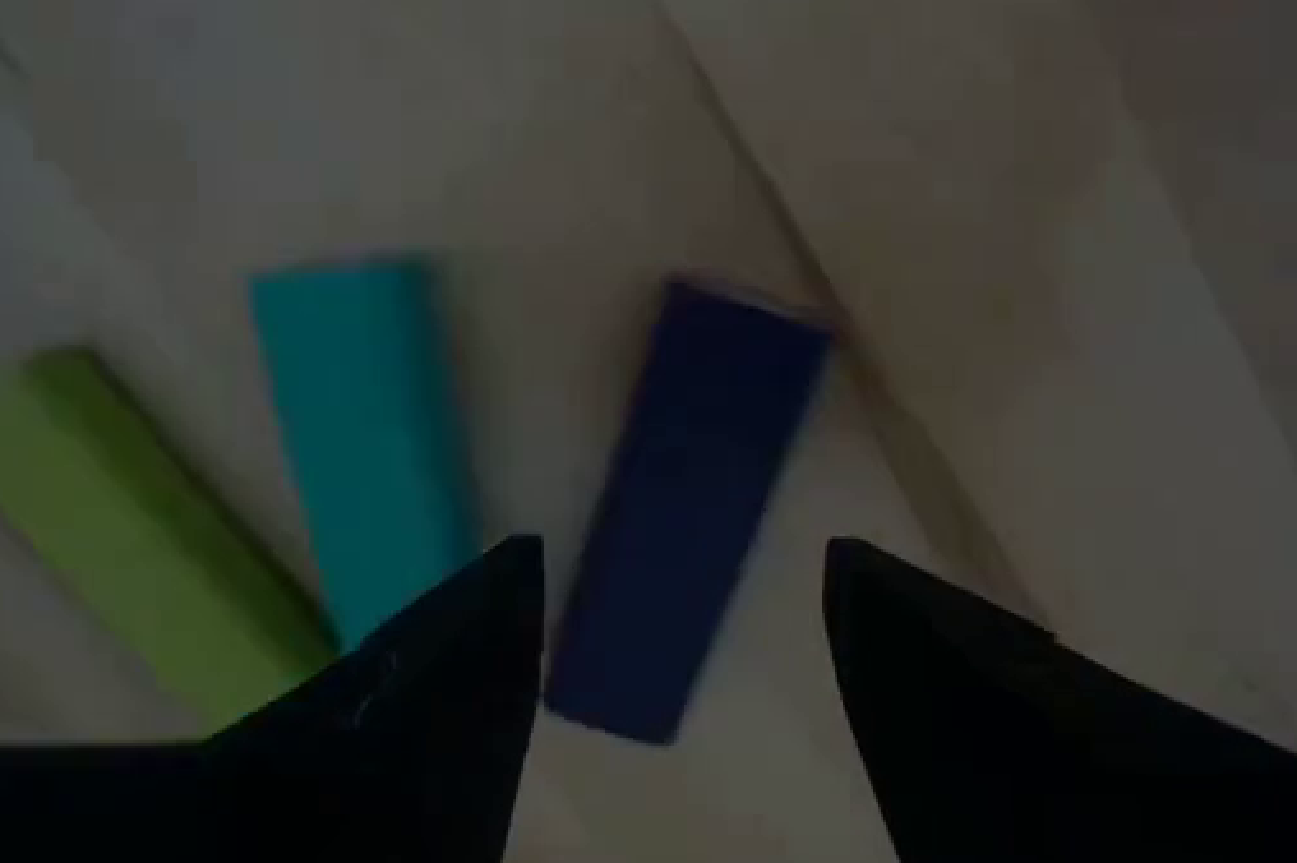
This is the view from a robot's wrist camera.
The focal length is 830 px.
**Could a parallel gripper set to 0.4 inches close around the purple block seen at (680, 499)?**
No.

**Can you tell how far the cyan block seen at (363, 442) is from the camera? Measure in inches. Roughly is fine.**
About 5 inches.

